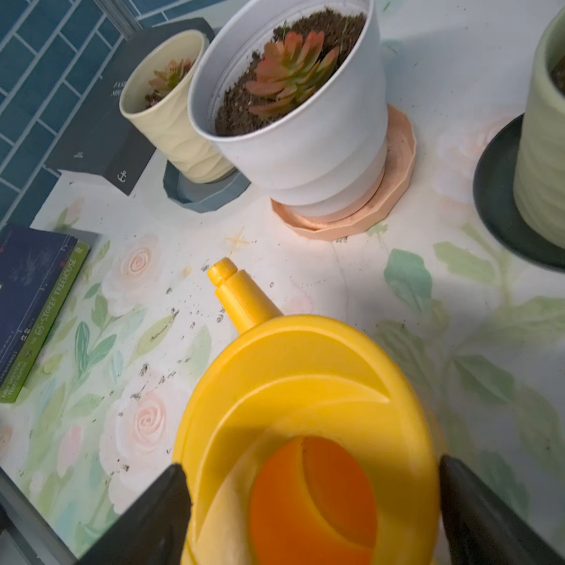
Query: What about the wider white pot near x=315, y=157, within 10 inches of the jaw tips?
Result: Yes
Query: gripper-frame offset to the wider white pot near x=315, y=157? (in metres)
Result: The gripper should go 0.005 metres to the right, 0.070 metres up and 0.146 metres forward.
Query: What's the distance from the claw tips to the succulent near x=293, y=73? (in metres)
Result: Estimated at 0.214 metres.
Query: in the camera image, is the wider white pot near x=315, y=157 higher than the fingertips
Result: Yes.
